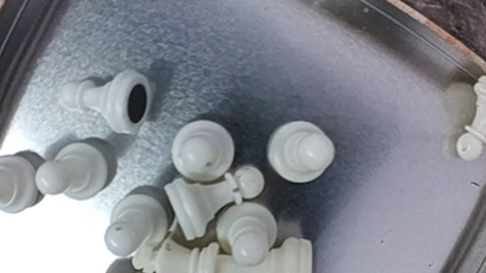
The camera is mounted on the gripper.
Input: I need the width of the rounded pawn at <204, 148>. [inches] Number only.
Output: 0.6
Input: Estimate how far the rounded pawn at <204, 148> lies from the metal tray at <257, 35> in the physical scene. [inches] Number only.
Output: 1.4
